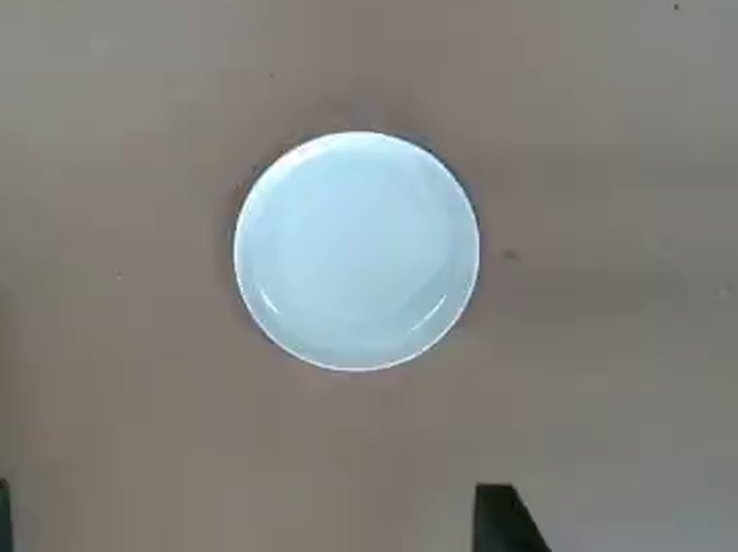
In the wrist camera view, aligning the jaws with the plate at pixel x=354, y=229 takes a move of 0.051 m right and 0.004 m up.
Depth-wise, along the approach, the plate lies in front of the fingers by 0.446 m.
